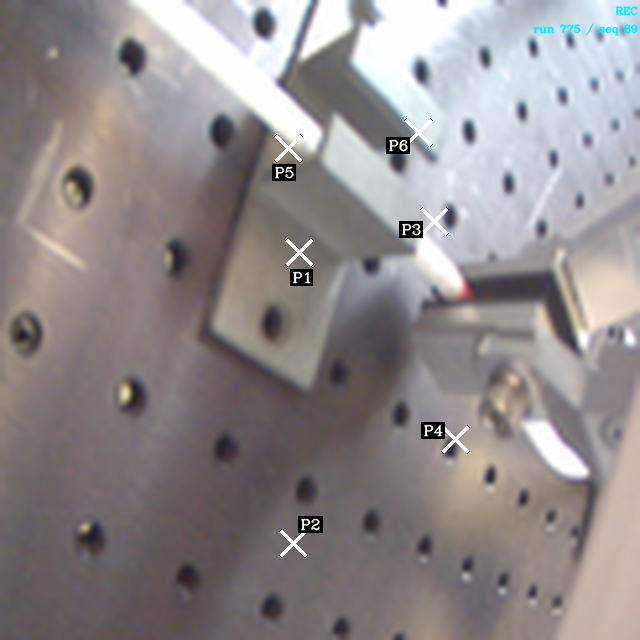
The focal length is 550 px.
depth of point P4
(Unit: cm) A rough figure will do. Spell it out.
seventeen centimetres
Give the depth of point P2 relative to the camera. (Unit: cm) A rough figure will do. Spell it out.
thirteen centimetres
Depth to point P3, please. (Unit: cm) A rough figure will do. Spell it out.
sixteen centimetres
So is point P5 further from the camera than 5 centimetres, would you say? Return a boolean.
true
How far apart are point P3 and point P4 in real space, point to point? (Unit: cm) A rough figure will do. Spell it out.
five centimetres
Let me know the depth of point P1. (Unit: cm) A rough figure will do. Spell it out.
thirteen centimetres
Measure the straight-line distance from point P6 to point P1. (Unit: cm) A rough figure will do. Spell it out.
three centimetres
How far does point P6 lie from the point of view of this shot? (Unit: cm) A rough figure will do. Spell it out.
twelve centimetres
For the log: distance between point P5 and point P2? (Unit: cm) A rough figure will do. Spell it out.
seven centimetres
